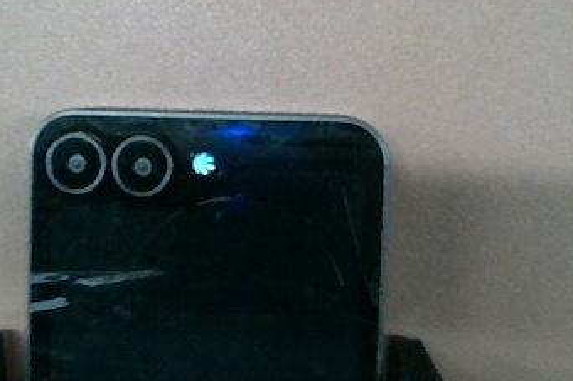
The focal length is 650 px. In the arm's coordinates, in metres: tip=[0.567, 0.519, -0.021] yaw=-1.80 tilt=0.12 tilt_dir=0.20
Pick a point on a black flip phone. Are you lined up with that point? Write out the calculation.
Black flip phone: pixel (206, 311)
Spot straight below the gripper: (202, 354)
Offset right in the picture ≈ 0.005 m
Offset up in the picture ≈ 0.020 m
Picture right, in the arm's axes = (cos(yaw), sin(yaw)) = (cos(-1.80), sin(-1.80)) = (-0.227, -0.974)
Picture up, in the arm's axes = (-sin(yaw), cos(yaw)) = (0.974, -0.227)
Move = offset right × picture right + offset up × picture up = 0.005 × (-0.227, -0.974) + 0.020 × (0.974, -0.227) = (0.018, -0.009) m
Goal = tip + move = (0.567, 0.519) + (0.018, -0.009) = (0.585, 0.510) m
Length of the move = √(0.018² + (-0.009)²) = 0.02012 m
Lined up (within 0.02 m)? 0.02012 ≥ 0.02, so no
